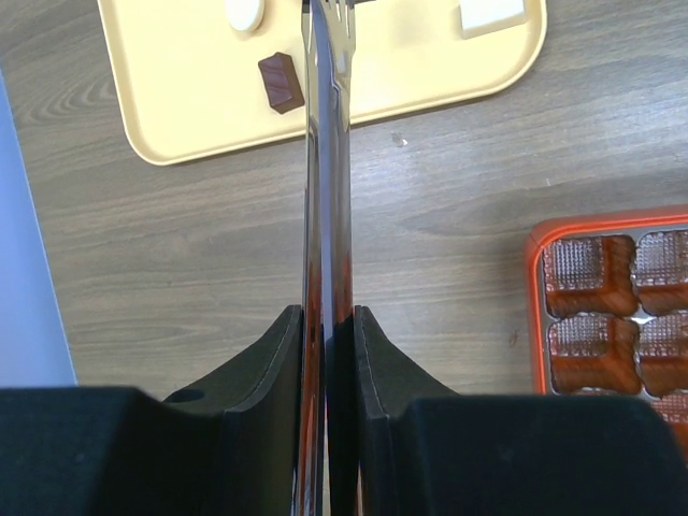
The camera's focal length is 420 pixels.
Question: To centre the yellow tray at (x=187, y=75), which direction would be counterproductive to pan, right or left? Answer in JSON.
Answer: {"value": "right"}

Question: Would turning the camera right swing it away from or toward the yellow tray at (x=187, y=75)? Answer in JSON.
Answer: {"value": "away from"}

